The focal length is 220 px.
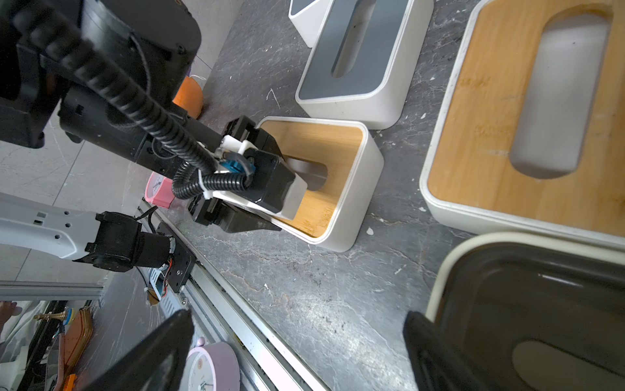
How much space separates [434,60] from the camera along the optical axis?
0.839ft

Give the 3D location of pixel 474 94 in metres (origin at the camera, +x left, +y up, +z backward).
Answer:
(-0.132, 0.073, -0.167)

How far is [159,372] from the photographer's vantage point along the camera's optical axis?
74 mm

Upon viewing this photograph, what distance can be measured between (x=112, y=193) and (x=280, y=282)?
645mm

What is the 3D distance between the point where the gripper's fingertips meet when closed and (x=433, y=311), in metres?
0.091

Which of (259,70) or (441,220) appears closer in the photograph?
(441,220)

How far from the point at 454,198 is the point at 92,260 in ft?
1.684

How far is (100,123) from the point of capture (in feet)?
0.483

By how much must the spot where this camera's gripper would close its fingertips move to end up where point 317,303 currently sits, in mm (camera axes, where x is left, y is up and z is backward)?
(-18, -65, -158)

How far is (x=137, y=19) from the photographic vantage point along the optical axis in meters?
0.110

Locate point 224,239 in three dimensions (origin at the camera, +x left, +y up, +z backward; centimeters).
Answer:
(13.5, -7.1, -38.6)

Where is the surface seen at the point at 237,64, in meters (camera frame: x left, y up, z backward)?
(0.166, 0.318, -0.565)

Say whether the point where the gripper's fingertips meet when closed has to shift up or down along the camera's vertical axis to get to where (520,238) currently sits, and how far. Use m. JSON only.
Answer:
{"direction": "up", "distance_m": 0.029}

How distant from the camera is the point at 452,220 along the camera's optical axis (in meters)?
0.175

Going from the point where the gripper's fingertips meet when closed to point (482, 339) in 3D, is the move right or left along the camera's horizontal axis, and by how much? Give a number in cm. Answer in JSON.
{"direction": "right", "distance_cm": 10.1}

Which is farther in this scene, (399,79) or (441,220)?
(399,79)

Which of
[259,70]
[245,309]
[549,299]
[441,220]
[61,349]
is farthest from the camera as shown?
[61,349]

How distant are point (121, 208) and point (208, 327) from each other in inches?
21.38

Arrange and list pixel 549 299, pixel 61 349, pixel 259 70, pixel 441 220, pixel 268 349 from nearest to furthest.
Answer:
pixel 549 299, pixel 441 220, pixel 268 349, pixel 259 70, pixel 61 349

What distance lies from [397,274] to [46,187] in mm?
809

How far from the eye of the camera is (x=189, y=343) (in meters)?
0.093

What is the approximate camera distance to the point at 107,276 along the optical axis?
653 millimetres

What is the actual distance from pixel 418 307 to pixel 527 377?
0.086 meters

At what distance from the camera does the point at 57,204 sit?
0.568 metres

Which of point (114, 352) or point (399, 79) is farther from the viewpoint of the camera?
point (114, 352)

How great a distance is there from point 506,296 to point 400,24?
242mm

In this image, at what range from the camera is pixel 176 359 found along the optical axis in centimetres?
8.2
